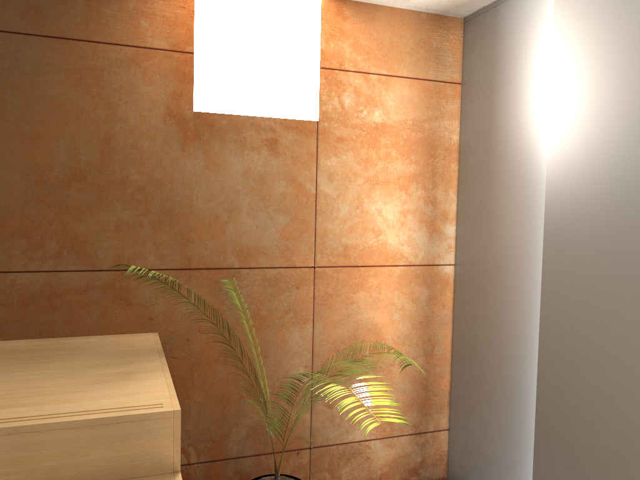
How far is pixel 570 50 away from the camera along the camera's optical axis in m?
2.08

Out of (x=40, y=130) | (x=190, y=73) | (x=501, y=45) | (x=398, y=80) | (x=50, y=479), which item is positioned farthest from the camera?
(x=398, y=80)

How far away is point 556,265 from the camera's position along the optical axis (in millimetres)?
2145

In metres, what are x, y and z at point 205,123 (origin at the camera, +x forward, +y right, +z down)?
(2.52, -0.52, -0.53)

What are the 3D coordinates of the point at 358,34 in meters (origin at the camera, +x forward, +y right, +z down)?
(2.75, 0.19, -1.02)

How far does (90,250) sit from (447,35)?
2066mm

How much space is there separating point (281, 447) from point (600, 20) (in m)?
2.29

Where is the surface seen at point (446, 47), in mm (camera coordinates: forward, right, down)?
(2918, 666, -1012)

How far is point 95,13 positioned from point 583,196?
2095mm

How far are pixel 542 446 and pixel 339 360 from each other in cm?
102

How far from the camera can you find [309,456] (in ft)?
9.17

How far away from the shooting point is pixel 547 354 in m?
2.18

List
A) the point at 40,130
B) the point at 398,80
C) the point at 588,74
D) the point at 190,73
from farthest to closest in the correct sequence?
1. the point at 398,80
2. the point at 190,73
3. the point at 40,130
4. the point at 588,74

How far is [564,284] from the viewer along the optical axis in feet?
6.93

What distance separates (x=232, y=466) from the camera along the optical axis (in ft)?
8.73

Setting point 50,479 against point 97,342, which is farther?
point 97,342

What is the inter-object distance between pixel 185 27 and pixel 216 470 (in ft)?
6.73

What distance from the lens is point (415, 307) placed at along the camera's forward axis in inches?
116

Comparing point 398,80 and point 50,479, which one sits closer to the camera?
point 50,479

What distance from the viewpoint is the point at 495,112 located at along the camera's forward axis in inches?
106

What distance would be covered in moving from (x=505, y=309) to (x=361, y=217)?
2.71 feet

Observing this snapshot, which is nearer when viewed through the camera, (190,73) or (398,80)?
(190,73)

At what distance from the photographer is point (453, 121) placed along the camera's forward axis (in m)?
2.96
